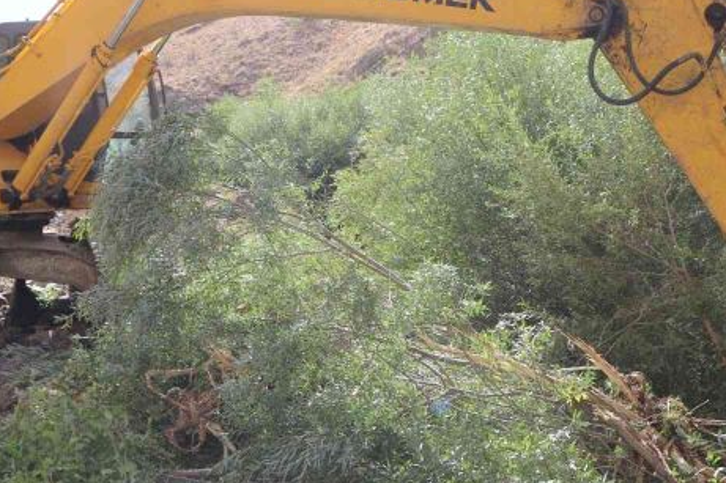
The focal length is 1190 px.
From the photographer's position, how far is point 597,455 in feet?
20.7

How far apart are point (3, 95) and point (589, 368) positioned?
4894 millimetres

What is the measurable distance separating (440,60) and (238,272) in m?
4.25

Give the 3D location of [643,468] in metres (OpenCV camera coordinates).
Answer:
(1.46, 1.18, 6.23)

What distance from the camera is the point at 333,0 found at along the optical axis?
23.9 ft

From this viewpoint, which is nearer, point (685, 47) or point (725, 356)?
point (685, 47)

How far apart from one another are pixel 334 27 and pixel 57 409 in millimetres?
30306

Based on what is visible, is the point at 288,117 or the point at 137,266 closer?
the point at 137,266

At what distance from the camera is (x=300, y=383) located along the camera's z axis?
6.13 meters

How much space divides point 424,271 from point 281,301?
2.64ft

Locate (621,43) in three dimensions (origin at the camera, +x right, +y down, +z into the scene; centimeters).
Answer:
(148, -113, 670)

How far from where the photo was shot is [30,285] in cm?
1072

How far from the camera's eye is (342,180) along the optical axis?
10.7m

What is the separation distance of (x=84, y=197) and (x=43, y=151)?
581mm

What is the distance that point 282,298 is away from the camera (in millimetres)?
6577

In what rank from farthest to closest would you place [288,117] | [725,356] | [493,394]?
[288,117] > [725,356] > [493,394]

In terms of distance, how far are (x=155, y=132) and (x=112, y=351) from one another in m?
1.30

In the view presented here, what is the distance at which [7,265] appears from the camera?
30.4ft

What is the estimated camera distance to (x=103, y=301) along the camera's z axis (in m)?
6.76

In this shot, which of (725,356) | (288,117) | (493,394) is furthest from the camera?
(288,117)

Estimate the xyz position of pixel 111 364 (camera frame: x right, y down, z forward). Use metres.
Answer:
(-1.39, 0.68, 6.67)

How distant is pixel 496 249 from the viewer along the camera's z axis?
883 centimetres

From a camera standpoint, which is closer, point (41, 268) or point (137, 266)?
point (137, 266)
